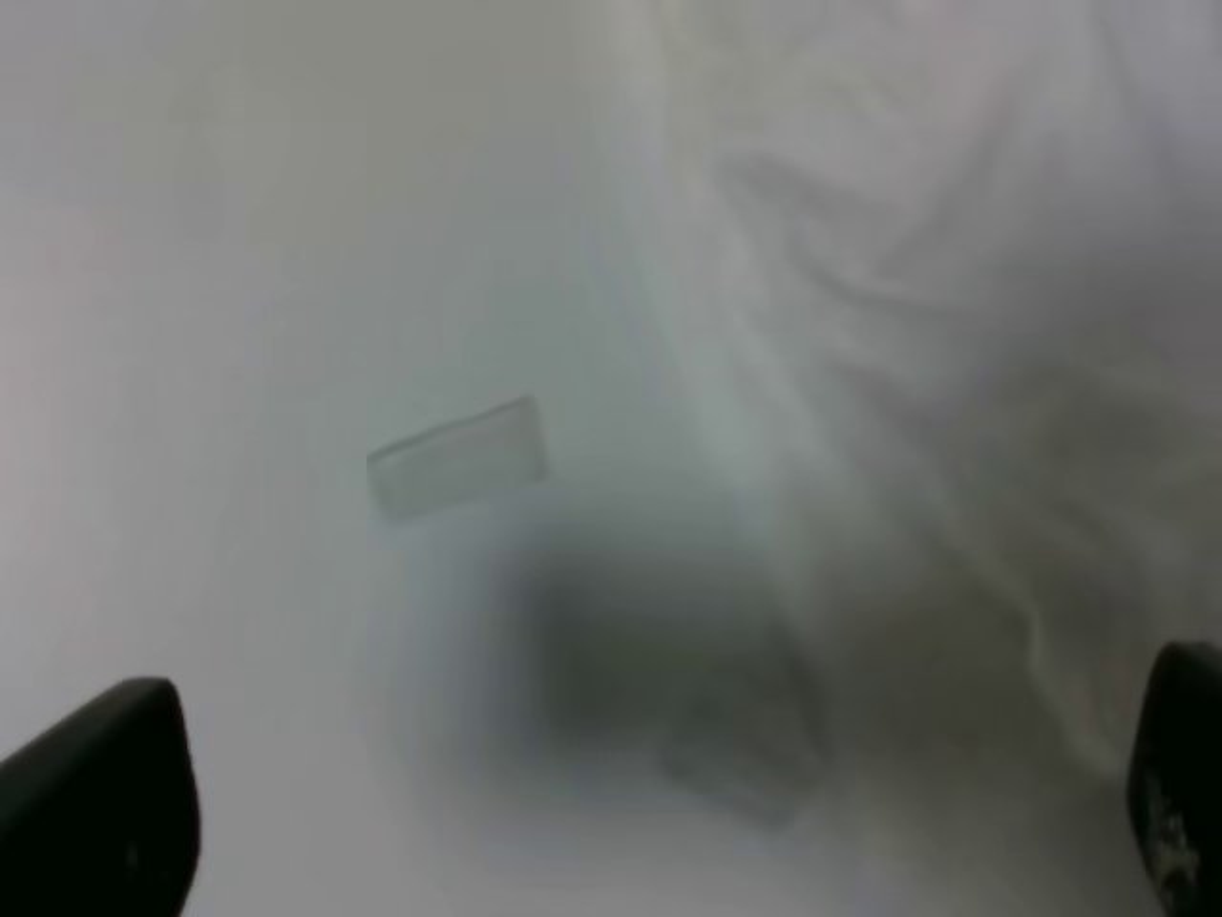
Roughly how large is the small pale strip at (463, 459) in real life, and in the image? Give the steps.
Real size ≈ 3.2 cm
Edge pixels: (371, 487), (543, 435)
Size in pixels = sqrt((543 - 371)^2 + (487 - 435)^2) = 180 px
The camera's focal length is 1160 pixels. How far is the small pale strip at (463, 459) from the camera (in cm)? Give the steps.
Depth = focal length * real size / size in pixels = 1160 * 3.2 / 180 = 20.6 cm
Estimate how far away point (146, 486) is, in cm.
20.2
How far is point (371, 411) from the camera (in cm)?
20.8
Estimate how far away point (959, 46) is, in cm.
21.8
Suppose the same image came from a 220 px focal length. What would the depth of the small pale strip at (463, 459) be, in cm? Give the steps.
Depth = focal length * real size / size in pixels = 220 * 3.2 / 180 = 3.9 cm
